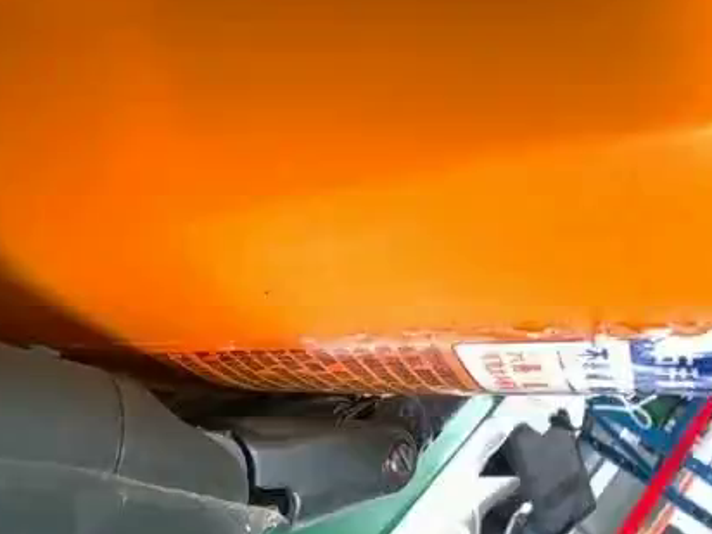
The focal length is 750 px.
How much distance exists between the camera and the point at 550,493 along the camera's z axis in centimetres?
99.4

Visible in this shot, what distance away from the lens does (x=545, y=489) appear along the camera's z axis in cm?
98.9

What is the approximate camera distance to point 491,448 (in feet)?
3.137

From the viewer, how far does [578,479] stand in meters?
1.013

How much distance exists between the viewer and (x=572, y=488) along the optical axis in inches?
39.72
